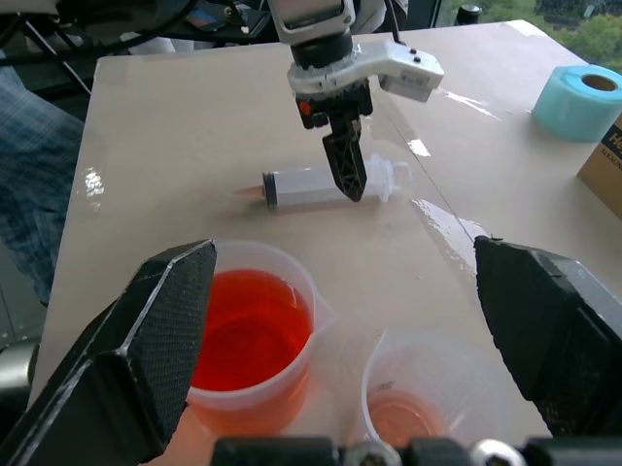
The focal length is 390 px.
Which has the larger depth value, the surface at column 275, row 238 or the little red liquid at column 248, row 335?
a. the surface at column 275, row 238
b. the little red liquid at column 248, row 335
a
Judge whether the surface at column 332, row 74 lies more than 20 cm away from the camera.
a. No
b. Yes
b
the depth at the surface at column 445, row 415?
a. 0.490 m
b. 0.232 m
b
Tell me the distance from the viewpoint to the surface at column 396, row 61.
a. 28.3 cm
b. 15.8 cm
a
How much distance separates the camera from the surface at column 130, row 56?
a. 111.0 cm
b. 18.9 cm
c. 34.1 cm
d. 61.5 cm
d
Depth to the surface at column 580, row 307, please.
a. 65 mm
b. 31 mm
a
